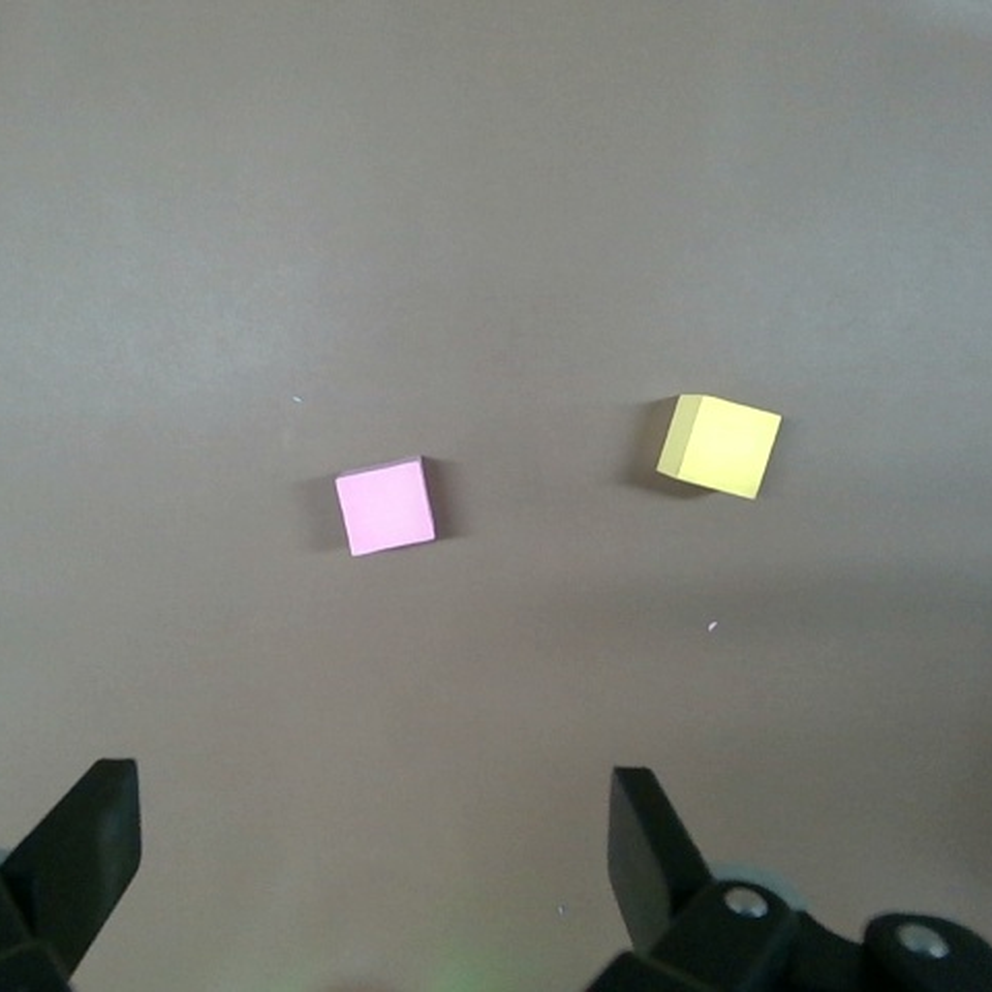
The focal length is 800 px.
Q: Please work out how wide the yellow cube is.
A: 2.9 inches.
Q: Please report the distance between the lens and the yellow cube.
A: 22.7 inches.
